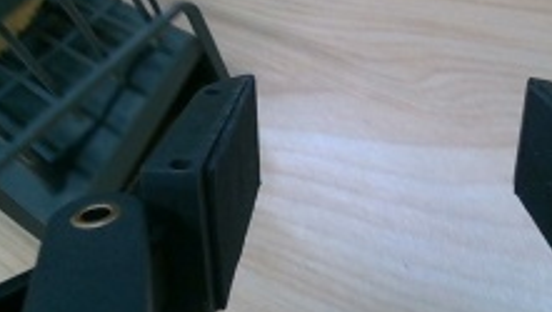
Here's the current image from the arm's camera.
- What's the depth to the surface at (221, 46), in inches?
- 10.5in
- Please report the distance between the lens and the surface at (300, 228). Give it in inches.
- 8.0in
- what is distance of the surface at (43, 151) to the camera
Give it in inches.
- 8.7in
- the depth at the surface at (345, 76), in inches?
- 9.3in
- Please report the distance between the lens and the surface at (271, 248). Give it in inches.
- 8.0in
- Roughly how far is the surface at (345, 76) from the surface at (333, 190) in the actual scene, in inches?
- 2.3in
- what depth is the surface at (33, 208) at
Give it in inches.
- 8.5in
